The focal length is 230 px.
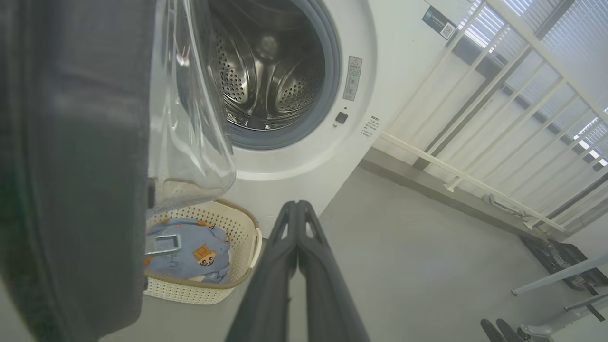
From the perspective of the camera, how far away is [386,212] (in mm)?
1188

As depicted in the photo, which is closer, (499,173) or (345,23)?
(345,23)

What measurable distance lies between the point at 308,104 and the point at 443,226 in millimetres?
1253

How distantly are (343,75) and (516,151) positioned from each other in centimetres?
164.7

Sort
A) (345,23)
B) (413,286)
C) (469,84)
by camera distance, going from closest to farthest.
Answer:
1. (345,23)
2. (413,286)
3. (469,84)

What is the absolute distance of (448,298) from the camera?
890mm

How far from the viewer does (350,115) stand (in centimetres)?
49.0

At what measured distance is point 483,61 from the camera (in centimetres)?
123.6

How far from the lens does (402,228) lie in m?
1.136

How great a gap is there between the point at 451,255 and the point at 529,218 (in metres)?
1.144

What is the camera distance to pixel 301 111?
0.513m

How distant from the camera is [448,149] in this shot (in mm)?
1586

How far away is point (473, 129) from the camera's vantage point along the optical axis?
1493mm

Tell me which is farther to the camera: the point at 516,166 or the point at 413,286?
the point at 516,166

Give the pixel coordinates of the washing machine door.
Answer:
(71, 166)

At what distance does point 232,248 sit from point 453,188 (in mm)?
1684

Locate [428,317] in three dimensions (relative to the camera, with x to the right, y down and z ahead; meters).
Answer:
(0.418, 0.509, 0.771)

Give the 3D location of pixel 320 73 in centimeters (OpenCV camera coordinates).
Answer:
(3.5, -18.3, 47.0)
